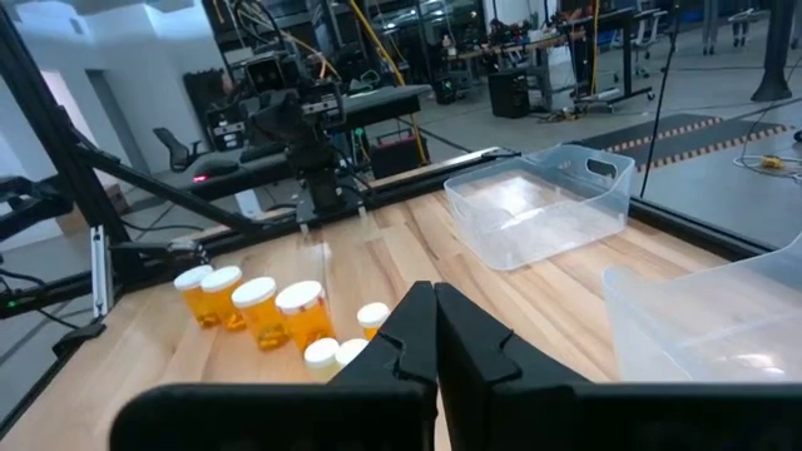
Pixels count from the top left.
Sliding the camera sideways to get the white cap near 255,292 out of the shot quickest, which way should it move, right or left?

right

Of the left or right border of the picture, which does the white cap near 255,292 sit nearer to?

left

